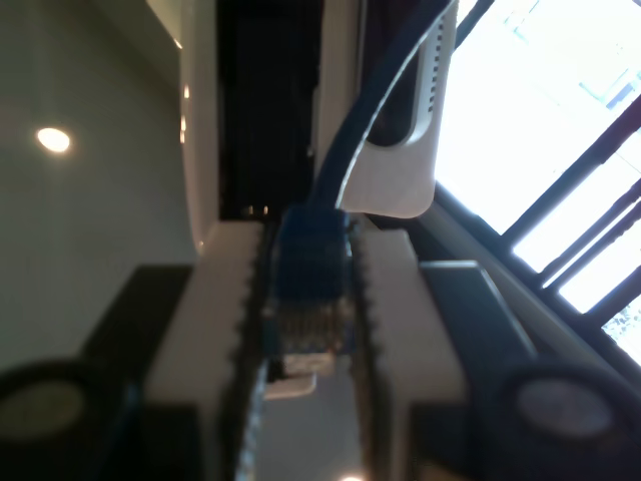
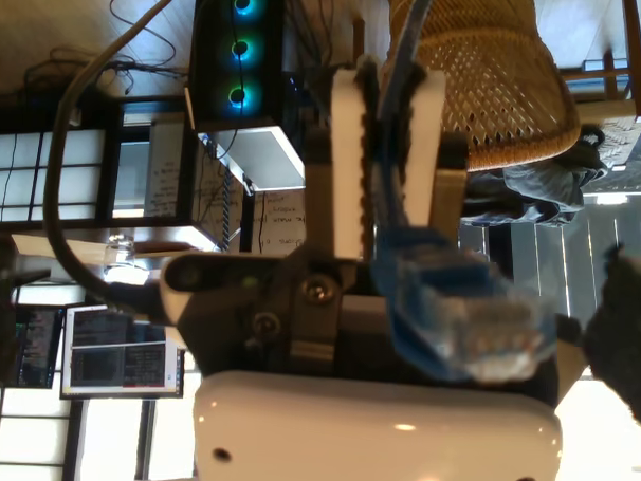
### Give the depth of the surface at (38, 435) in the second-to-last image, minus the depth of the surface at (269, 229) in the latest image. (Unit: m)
-2.24

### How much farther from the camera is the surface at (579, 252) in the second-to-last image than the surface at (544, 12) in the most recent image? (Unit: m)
0.62

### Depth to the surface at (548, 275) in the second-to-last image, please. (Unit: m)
2.62

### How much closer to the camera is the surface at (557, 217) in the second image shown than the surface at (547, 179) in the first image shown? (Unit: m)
0.67

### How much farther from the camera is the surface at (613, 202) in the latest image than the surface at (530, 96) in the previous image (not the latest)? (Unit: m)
0.40

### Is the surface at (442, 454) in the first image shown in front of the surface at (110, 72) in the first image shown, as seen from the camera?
yes

